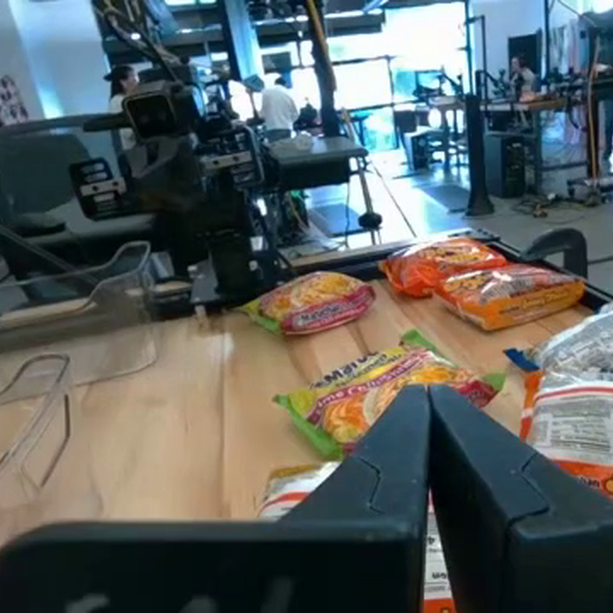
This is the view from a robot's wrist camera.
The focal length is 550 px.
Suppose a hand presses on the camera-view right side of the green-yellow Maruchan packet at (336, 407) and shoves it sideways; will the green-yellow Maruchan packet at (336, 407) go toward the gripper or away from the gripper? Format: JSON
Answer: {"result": "away from the gripper"}
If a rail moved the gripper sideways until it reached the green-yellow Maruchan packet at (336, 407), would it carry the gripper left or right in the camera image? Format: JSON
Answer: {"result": "left"}
